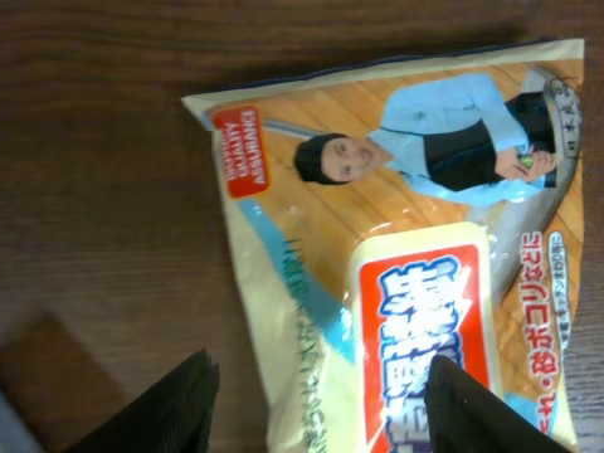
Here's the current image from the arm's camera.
[request] Determine whether point column 603, row 68 is located at a distance greater than 30 cm from the camera.
[reply] No
[request] Identify whichever of point column 360, row 224 and point column 49, row 183 lies farther from the camera. Reply in plain English.
[reply] Between point column 360, row 224 and point column 49, row 183, the one lying at greater depth is point column 49, row 183.
[request] How far into the scene is point column 58, row 357, counting from the camera? Reply in plain English.
[reply] The depth of point column 58, row 357 is 15.4 cm.
[request] Depth reading at point column 306, row 22? Reply in plain English.
[reply] Point column 306, row 22 lies at roughly 15.4 cm from the camera.
